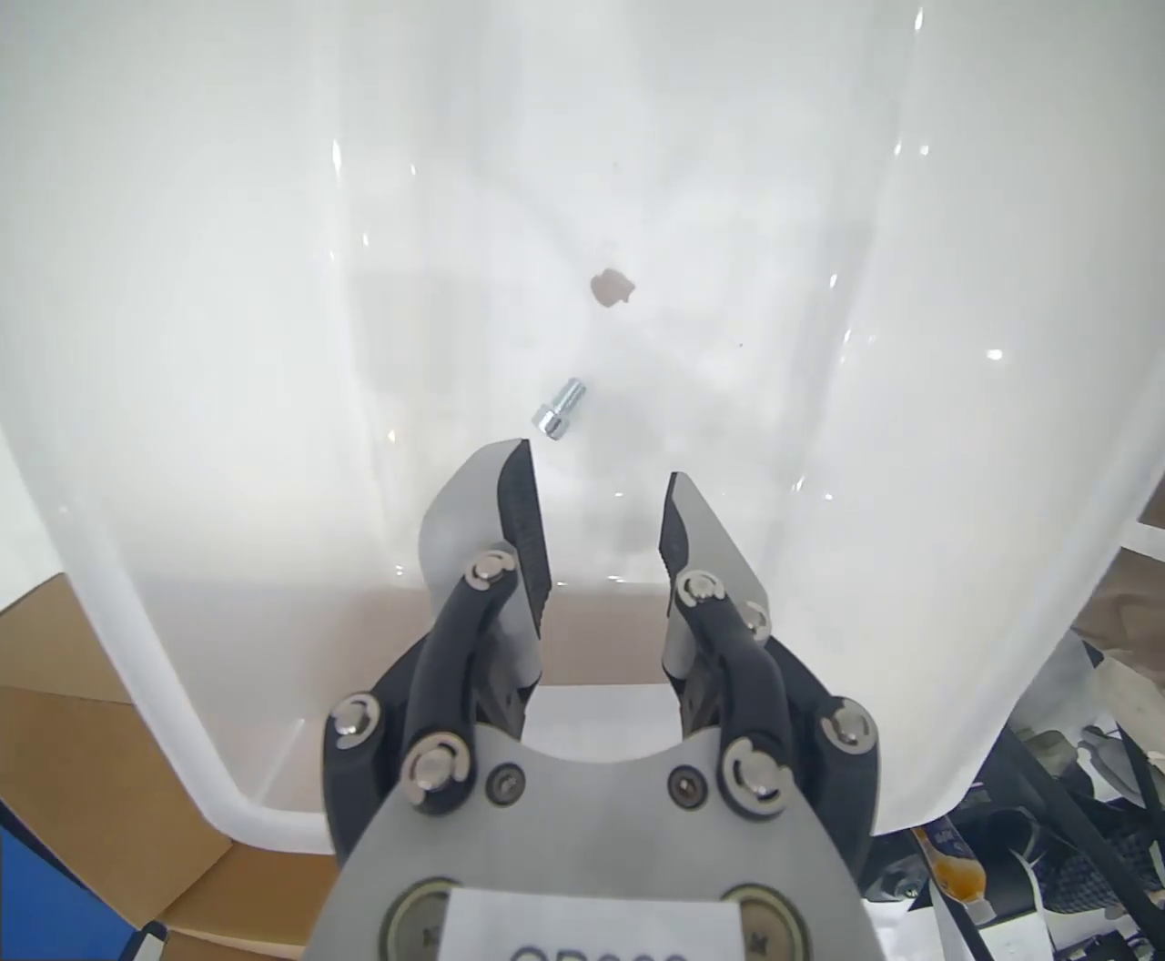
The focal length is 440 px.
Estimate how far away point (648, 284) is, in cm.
14.4
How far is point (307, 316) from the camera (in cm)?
14.0
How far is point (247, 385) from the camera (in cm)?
14.8
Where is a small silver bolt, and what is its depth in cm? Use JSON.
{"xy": [558, 409], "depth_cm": 16.0}
